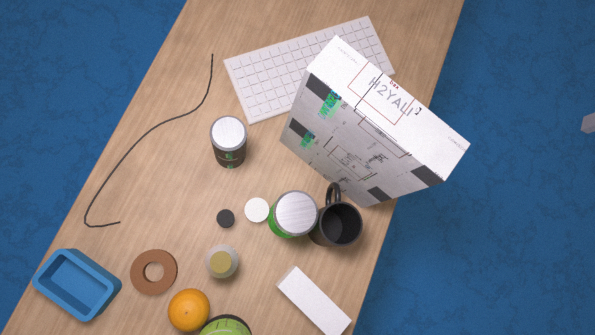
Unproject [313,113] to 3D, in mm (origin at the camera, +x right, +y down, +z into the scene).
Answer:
(21, -69, 492)

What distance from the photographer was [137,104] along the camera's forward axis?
0.67m

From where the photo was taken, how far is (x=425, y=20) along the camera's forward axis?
0.79 m

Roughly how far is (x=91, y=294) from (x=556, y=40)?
184.1cm

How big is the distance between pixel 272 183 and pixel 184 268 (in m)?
0.20

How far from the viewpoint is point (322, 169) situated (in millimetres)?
657

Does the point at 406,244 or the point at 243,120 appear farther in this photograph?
the point at 406,244

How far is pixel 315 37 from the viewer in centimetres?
72.7

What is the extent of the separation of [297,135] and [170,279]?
30.0cm

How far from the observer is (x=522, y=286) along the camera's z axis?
1.34m

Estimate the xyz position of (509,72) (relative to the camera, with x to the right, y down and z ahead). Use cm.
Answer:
(83.2, -37.2, 150.8)

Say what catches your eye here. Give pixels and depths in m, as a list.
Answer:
- keyboard (285,64): 0.707 m
- mug (337,221): 0.672 m
- can (229,141): 0.540 m

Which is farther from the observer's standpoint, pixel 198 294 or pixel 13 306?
pixel 13 306

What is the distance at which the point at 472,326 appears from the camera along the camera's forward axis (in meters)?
1.28

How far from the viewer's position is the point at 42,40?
4.150 ft

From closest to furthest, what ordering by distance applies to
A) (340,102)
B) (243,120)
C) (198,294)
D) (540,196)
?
(340,102), (198,294), (243,120), (540,196)

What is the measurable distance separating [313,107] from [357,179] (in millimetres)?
154

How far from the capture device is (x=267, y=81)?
2.270 ft
